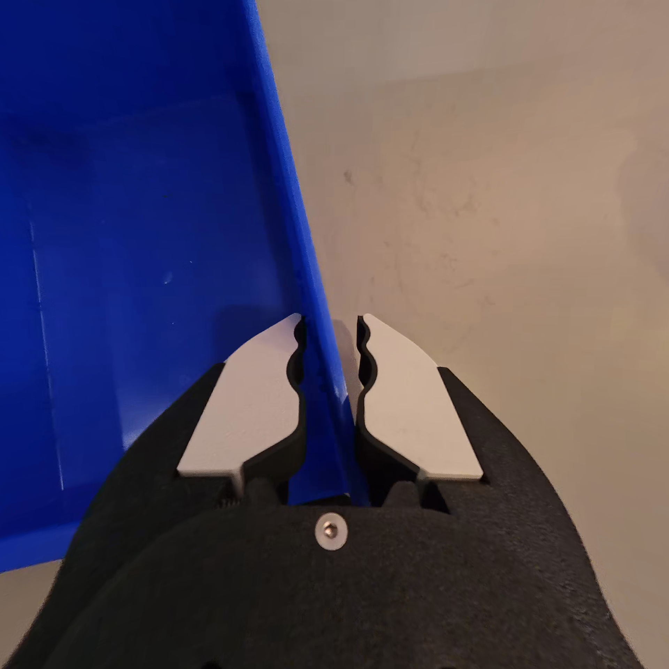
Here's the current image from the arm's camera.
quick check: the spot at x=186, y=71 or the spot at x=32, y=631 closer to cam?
spot at x=32, y=631
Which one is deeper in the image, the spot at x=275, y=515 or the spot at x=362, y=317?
spot at x=362, y=317
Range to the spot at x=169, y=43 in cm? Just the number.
17.5
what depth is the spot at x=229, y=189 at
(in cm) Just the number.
20.5
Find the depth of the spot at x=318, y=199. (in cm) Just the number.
20.6
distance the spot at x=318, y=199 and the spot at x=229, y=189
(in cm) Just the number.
6.5
